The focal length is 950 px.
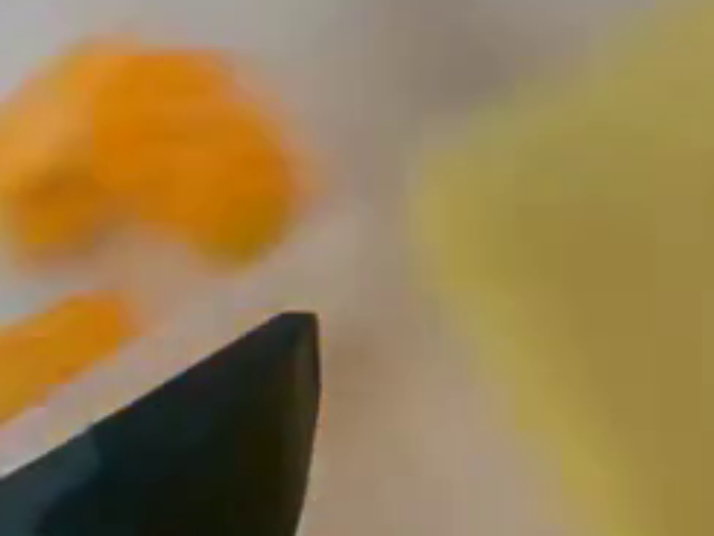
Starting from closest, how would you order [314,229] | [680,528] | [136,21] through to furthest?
[680,528], [314,229], [136,21]

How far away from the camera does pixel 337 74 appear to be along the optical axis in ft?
0.953

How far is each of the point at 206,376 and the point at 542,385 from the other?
161 mm

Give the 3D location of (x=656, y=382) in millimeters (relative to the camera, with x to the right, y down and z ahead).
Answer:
(75, 29, 230)

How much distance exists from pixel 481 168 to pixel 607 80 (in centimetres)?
4.4

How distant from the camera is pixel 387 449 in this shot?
0.250m

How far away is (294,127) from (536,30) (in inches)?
3.13

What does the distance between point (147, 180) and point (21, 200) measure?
0.221ft

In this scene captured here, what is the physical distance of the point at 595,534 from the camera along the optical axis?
0.225 metres

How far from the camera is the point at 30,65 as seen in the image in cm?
33.4

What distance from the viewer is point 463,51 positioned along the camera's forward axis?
27.8cm

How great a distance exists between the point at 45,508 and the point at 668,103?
22.0 cm

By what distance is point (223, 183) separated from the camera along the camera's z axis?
21.7 cm

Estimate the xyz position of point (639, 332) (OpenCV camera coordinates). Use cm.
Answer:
(7.2, 1.6, 23.5)

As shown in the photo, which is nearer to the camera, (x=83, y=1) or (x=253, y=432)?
(x=253, y=432)

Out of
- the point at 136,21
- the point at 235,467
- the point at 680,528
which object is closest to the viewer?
the point at 235,467

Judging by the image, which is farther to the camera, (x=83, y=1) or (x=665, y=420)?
(x=83, y=1)

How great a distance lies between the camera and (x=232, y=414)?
0.088 m

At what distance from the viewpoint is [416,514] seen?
0.242 meters

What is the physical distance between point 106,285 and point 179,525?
0.731 ft

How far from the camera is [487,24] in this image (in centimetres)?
27.8

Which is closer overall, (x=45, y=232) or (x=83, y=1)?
(x=45, y=232)

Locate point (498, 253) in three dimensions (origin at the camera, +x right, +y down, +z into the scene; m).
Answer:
(0.039, -0.004, 0.255)
